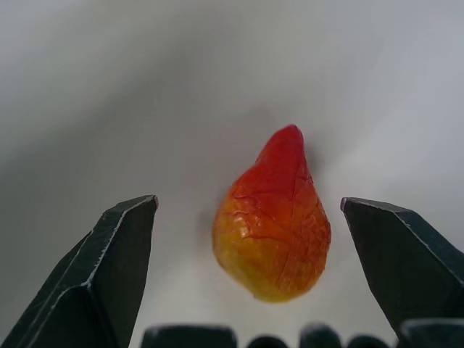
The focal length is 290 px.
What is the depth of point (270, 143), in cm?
12.2
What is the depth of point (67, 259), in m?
0.062
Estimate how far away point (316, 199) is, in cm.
11.1
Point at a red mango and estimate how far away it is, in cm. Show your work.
Location: (272, 217)
Endpoints: (250, 168), (290, 299)
Size in pixels = sqrt((290 - 250)^2 + (299 - 168)^2) = 137 px
Real size: about 5.1 cm
Distance from the camera = focal length * real size / size in pixels = 290 * 5.1 / 137 = 10.8 cm
